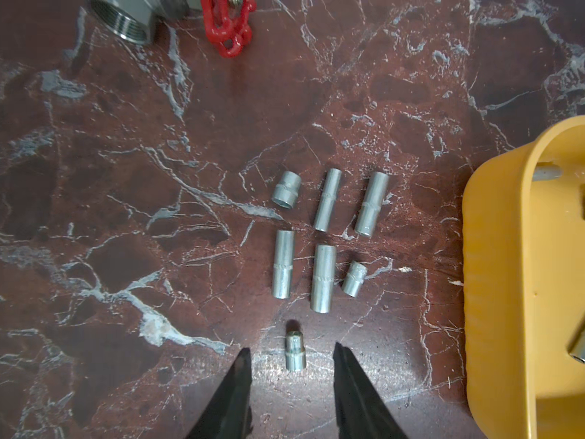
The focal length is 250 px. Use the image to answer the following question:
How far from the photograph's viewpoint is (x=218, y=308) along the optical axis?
0.192 metres

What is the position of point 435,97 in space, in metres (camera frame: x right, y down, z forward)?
(0.124, -0.099, 0.213)

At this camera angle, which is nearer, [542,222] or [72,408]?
[72,408]

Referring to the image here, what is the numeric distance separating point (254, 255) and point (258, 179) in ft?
0.185

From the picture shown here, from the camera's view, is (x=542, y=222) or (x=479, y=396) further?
(x=542, y=222)

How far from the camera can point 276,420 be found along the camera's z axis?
0.195 meters

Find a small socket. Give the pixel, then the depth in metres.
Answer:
[295, 352], 0.189 metres

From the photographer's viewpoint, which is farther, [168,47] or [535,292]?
[535,292]

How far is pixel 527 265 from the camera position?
0.147 metres

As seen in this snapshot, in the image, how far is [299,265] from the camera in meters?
0.199

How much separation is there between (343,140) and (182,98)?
131 mm

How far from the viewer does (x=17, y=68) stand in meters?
0.180

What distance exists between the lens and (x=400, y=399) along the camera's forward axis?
0.675ft

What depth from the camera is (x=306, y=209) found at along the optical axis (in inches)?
7.87

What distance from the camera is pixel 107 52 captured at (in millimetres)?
186

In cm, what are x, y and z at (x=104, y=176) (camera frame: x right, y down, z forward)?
(-14.1, -3.0, 18.5)

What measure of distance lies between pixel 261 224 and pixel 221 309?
0.069 metres

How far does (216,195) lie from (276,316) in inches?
3.99
